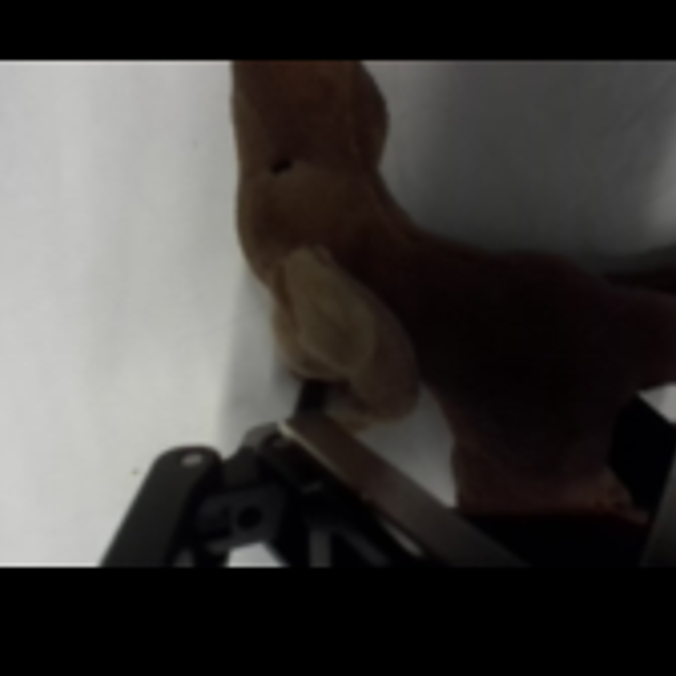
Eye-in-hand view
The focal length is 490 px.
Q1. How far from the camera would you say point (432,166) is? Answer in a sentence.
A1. From the viewpoint of this photo, point (432,166) is 155mm away.

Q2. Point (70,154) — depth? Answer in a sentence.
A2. The photo places point (70,154) at a depth of 159mm.

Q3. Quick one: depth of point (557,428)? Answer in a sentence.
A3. The range from the camera to point (557,428) is 119mm.

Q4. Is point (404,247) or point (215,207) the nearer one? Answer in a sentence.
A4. Point (404,247) and point (215,207) differ in depth, and the closer of them is point (404,247).

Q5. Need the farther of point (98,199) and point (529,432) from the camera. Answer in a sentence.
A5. Of point (98,199) and point (529,432), the more remote from the camera is point (98,199).

